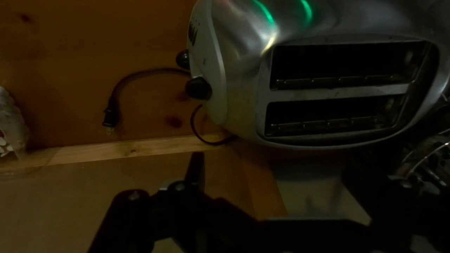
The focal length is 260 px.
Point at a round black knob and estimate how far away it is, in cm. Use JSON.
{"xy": [199, 90], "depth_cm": 24.3}
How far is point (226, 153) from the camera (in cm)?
44.4
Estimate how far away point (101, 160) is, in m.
0.429
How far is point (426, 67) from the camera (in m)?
0.239
